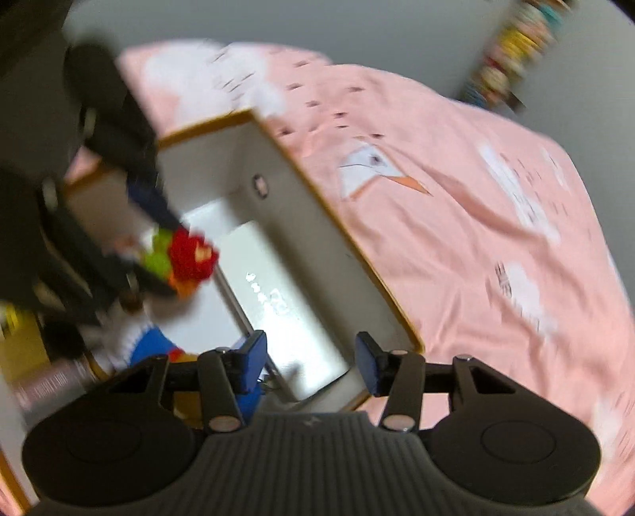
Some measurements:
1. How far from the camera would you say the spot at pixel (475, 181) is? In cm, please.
Looks like 42 cm.
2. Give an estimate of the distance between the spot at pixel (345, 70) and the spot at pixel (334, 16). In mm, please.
Somewhere around 844 mm.
